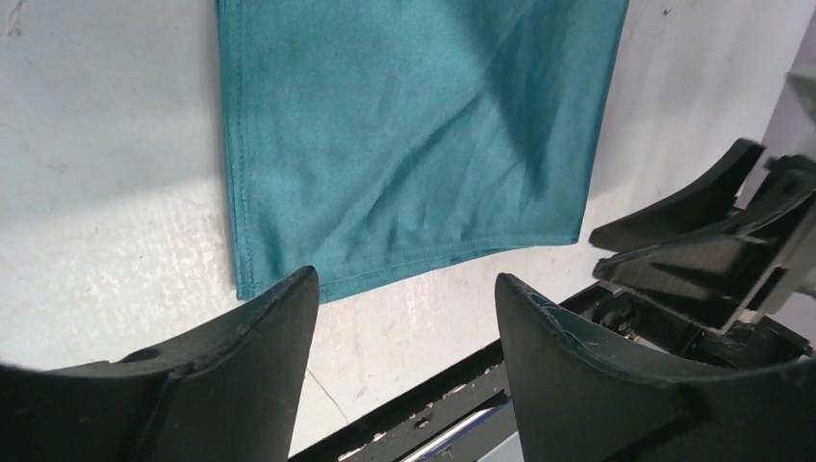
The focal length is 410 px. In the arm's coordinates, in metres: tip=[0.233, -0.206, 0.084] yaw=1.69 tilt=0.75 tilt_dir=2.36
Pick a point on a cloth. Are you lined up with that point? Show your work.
Cloth: at (415, 106)
Spot straight below the gripper: (315, 214)
Offset right in the image ≈ 0.061 m
Offset up in the image ≈ 0.046 m
Image right, in the arm's axes = (cos(yaw), sin(yaw)) = (cos(1.69), sin(1.69)) = (-0.119, 0.993)
Image up, in the arm's axes = (-sin(yaw), cos(yaw)) = (-0.993, -0.119)
Move = offset right × image right + offset up × image up = 0.061 × (-0.119, 0.993) + 0.046 × (-0.993, -0.119) = (-0.053, 0.055) m
New position = tip + move = (0.233, -0.206) + (-0.053, 0.055) = (0.180, -0.151) m
Length of the move = √((-0.053)² + 0.055²) = 0.076 m
Lined up (within 0.02 m)? 0.076 ≥ 0.02, so no
